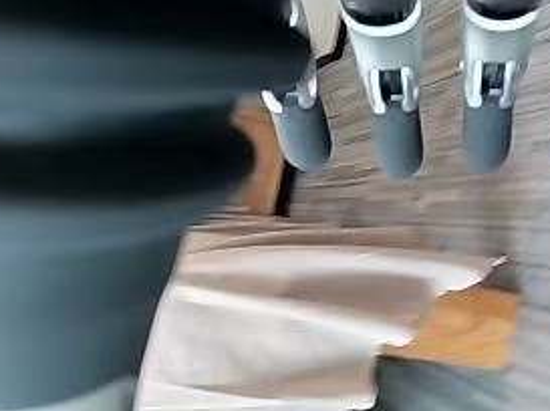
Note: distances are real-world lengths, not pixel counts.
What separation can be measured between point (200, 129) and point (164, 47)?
0.013 meters

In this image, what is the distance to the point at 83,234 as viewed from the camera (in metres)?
0.071

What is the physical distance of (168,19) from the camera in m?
0.064

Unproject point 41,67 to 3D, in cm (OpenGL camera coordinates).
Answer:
(-1.9, 1.1, -6.0)

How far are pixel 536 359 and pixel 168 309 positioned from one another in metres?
0.513

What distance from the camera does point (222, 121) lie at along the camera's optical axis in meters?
0.077

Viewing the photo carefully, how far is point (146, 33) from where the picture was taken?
6.2 cm

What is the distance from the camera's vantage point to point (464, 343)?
0.874m

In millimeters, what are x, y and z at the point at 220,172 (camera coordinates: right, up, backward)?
(-6, 4, -76)

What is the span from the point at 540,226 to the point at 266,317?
43.2cm

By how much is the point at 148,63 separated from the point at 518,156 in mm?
1016

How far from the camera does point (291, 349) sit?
31.86 inches

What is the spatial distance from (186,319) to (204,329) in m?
0.025

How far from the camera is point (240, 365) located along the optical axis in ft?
2.638

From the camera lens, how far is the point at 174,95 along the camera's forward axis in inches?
2.61

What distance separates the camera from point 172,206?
7.3cm

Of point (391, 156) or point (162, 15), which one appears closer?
point (162, 15)

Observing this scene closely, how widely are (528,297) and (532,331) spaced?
54mm

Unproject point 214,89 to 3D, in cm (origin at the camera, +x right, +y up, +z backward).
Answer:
(-0.6, 1.1, -6.8)
